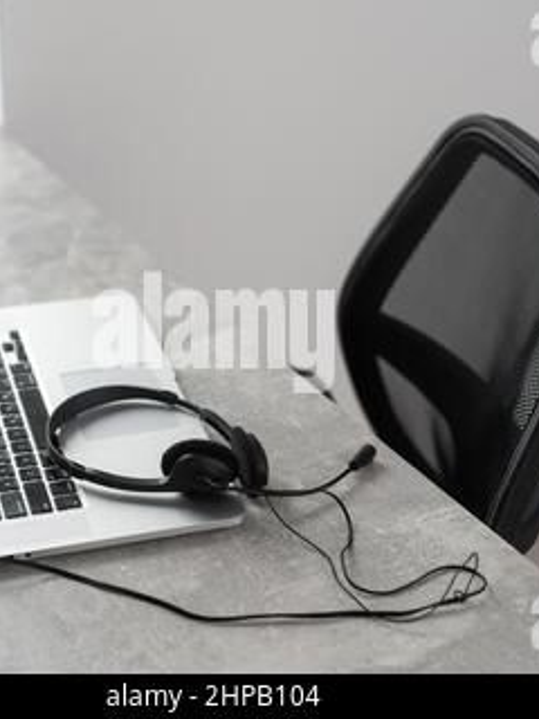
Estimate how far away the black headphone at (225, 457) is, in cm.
128.1
